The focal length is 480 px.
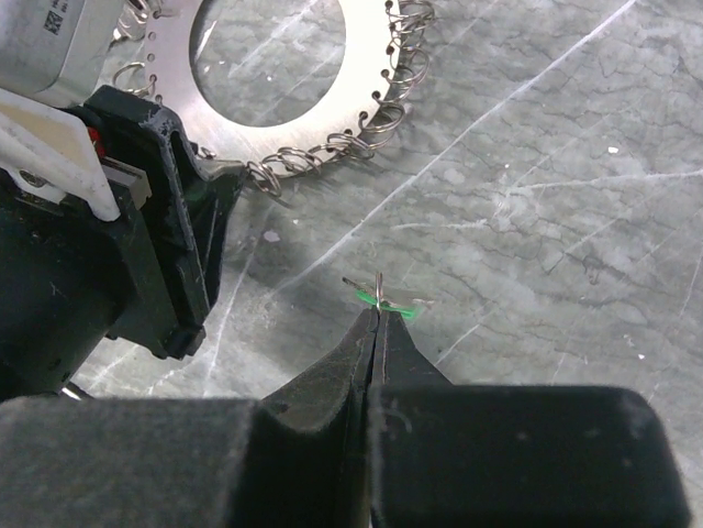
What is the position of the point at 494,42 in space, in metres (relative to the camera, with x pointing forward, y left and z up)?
(0.220, -0.069, 0.106)

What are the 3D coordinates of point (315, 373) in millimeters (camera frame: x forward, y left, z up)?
(94, 7, -21)

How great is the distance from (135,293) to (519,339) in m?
0.164

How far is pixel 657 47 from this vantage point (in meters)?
0.201

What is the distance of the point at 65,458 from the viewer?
0.033m

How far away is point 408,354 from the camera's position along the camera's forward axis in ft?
0.334

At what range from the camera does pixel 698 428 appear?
20.0cm

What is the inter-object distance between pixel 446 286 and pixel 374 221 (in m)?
0.048

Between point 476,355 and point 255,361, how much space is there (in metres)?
0.116

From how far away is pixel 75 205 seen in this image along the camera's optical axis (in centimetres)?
11.9

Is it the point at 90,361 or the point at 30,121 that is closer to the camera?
the point at 30,121

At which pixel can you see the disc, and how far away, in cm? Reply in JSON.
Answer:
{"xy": [355, 66], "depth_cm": 23.9}

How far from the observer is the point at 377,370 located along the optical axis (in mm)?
94

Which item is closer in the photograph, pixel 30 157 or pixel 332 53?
pixel 30 157

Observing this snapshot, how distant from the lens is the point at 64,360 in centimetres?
13.5

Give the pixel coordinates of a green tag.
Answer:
(402, 310)

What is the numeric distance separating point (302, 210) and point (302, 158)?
0.087 feet

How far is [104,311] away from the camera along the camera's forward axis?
0.145 meters

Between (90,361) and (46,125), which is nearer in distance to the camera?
(46,125)
